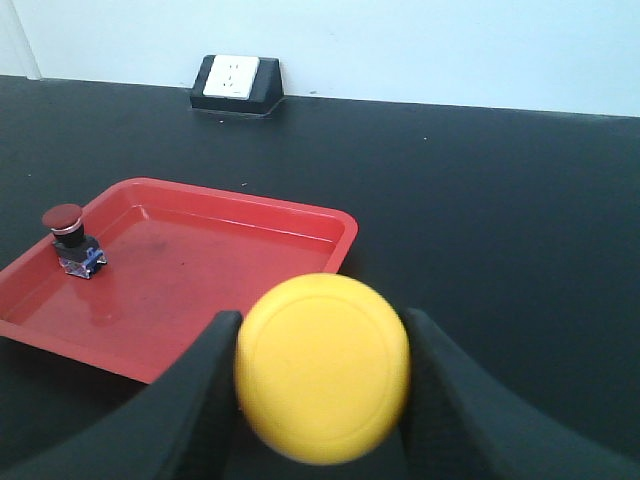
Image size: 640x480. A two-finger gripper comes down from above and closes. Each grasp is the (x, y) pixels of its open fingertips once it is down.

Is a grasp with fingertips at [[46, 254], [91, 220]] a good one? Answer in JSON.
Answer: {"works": true}

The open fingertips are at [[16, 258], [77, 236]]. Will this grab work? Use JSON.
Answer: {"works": false, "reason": "finger_hits_object"}

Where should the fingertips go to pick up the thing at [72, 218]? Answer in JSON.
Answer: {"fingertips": [[41, 247], [100, 225]]}

